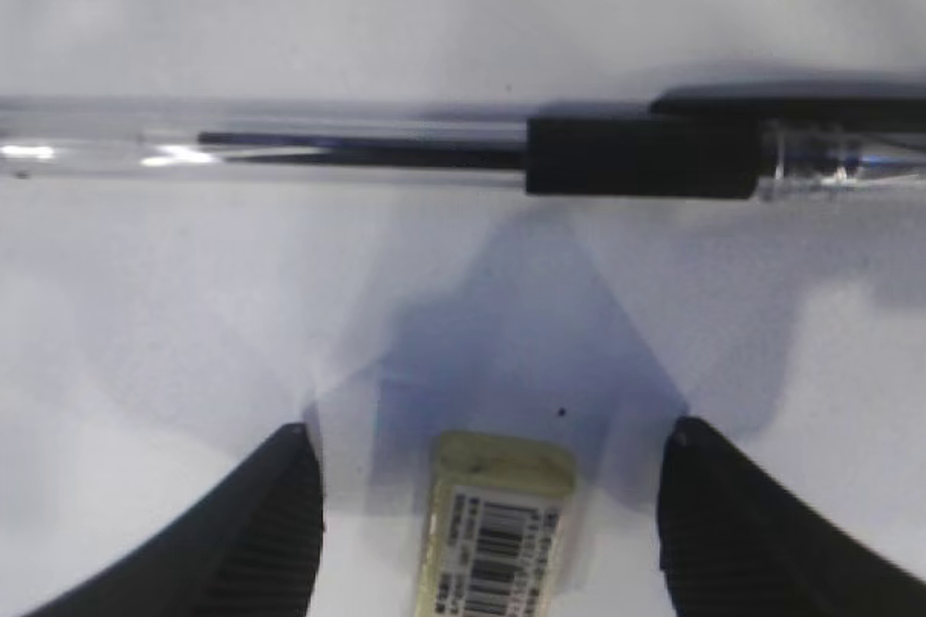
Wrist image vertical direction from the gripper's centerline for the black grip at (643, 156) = up
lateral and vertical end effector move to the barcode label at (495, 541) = right: 1 mm / down: 9 mm
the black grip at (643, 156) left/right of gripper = right
